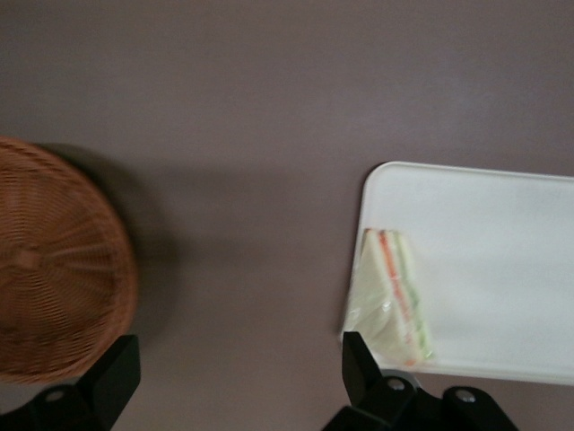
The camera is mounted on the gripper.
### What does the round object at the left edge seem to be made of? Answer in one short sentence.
It seems to be made of woven wicker.

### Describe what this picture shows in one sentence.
A wrapped, wedge-shaped sandwich sits on a white tray to the right, with a round reddish-brown wicker basket to the left on a greyish-brown surface and black gripper fingers at the bottom edge.

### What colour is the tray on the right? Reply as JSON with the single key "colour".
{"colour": "white"}

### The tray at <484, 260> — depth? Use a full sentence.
In this image, the depth of the tray at <484, 260> is roughly 42.4 cm.

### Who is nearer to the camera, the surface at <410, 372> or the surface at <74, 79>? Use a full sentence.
Looking at the surface at <410, 372> and the surface at <74, 79>, the camera sits closer to the surface at <74, 79>.

